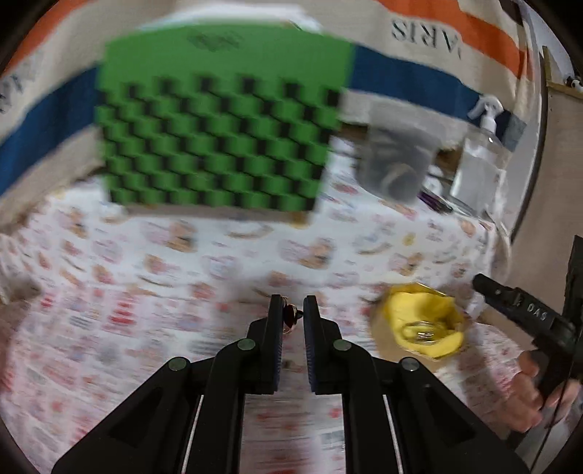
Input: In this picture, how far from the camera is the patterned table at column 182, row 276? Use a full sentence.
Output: In this image, the depth of the patterned table at column 182, row 276 is roughly 21.5 cm.
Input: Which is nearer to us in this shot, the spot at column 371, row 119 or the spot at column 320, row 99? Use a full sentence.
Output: Comparing the spot at column 371, row 119 and the spot at column 320, row 99, the smaller distance from the camera belongs to the spot at column 320, row 99.
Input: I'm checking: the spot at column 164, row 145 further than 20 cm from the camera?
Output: Nope.
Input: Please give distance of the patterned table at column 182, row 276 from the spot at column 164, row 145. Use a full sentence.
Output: The patterned table at column 182, row 276 and the spot at column 164, row 145 sit about 14.1 cm from each other.
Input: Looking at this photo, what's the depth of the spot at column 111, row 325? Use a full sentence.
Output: The estimated depth of the spot at column 111, row 325 from the camera is 18.2 cm.
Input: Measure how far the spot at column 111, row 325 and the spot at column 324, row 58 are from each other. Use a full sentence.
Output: As the crow flies, the spot at column 111, row 325 to the spot at column 324, row 58 is 31.6 cm.
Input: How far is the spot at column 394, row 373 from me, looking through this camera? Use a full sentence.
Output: The spot at column 394, row 373 lies at roughly 6.2 cm from the camera.
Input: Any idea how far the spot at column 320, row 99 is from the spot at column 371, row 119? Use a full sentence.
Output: The vector from the spot at column 320, row 99 to the spot at column 371, row 119 has a length of 12.5 cm.
